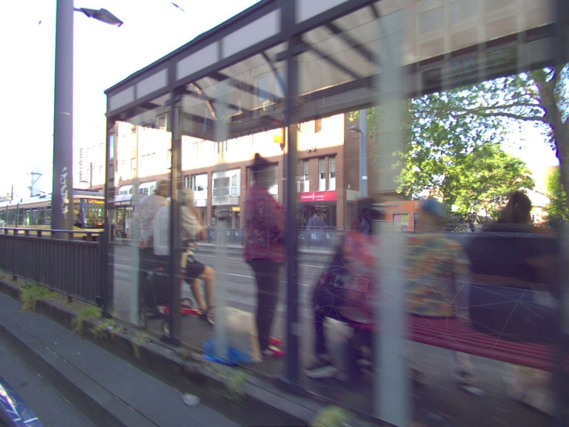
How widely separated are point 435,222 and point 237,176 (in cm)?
141

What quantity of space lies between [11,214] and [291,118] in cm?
3538

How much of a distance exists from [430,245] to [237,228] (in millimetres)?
1358

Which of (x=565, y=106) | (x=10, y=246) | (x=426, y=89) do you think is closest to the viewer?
(x=565, y=106)

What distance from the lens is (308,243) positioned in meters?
15.5

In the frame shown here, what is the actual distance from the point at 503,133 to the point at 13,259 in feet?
73.4

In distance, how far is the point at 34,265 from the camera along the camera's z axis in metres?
5.67

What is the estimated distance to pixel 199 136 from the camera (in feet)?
16.3

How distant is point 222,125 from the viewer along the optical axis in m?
2.74

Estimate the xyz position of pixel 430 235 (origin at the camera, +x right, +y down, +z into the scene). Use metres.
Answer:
(0.90, 0.13, 2.18)

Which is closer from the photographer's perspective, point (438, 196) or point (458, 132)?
point (438, 196)

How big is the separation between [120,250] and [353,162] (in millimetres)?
16655

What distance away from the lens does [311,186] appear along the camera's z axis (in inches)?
84.7

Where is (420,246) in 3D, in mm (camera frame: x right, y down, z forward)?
(837, 197, 2176)

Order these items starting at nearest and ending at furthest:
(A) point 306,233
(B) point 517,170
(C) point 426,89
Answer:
(C) point 426,89, (A) point 306,233, (B) point 517,170

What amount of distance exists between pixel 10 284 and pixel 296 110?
6568mm

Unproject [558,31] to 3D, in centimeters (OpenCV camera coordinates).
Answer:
(106, -68, 138)

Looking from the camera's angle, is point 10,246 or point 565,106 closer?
point 565,106

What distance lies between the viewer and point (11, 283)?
20.6 feet

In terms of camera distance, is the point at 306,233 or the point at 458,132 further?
the point at 306,233

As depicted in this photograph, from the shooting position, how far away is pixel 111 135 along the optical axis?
4057 mm

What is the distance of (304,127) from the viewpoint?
2265mm

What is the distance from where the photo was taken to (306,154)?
220cm
